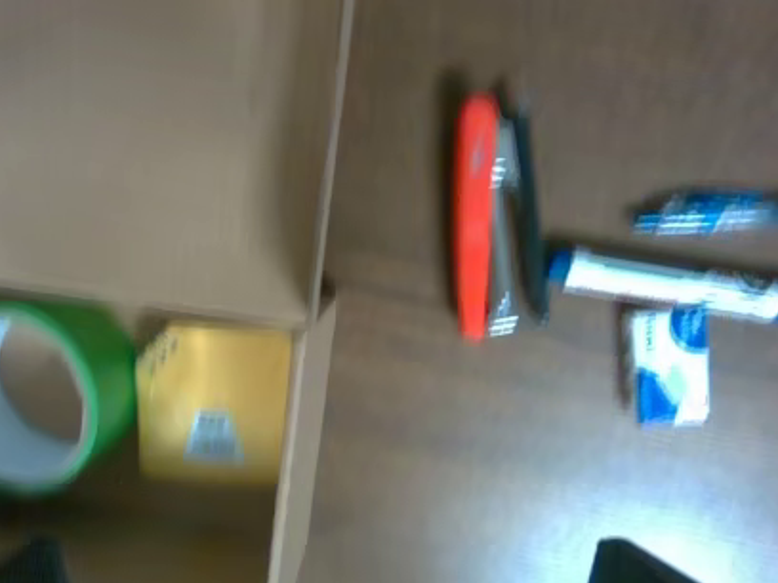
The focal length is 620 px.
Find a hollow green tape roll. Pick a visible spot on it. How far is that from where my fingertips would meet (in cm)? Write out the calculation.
Where the fingertips would meet: pixel (328, 564), depth ≈ 9.5 cm
Hollow green tape roll: pixel (23, 462), depth ≈ 30.7 cm
Forward = object depth - fingertip depth = 30.7 - 9.5 = 21.2 cm
Right of the fingertips ≈ -15.2 cm
Down from the fingertips ≈ 2.7 cm
Distance = √(forward² + right² + down²) = √(21.2² + (-15.2)² + 2.7²) = 26.2 cm
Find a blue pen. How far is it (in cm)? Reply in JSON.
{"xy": [748, 298], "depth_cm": 27.1}
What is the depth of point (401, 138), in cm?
28.8
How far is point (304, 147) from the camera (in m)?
0.197
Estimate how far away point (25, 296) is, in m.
0.292
